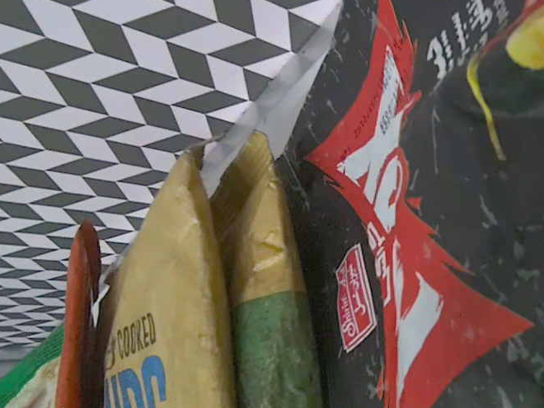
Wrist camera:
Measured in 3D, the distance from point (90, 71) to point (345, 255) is 17.9 centimetres.
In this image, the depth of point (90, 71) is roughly 31.0 centimetres.
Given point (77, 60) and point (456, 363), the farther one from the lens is point (77, 60).
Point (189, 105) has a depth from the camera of 33.3 centimetres.
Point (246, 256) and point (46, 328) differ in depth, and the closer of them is point (246, 256).
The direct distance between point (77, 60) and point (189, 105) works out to 5.7 centimetres.
